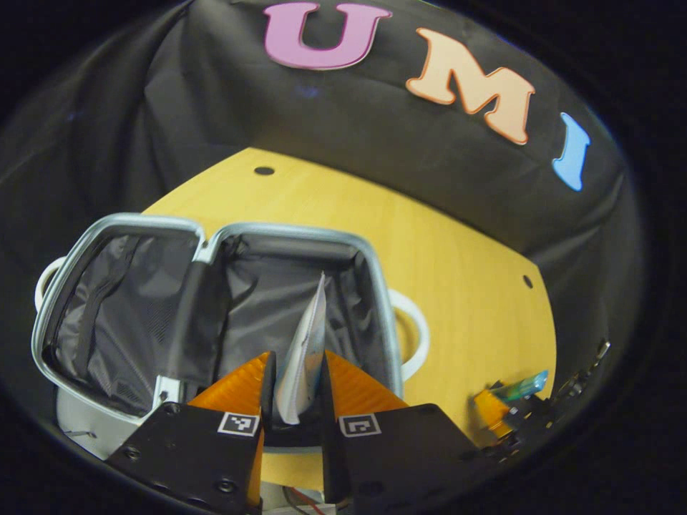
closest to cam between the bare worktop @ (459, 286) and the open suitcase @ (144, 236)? the open suitcase
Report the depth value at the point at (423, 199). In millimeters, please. ~602 millimeters
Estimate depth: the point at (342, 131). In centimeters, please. ~50.6 centimeters
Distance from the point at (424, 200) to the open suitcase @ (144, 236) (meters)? ~0.651 meters
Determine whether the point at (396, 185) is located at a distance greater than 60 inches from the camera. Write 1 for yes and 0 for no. 0
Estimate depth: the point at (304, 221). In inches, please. ~16.8 inches
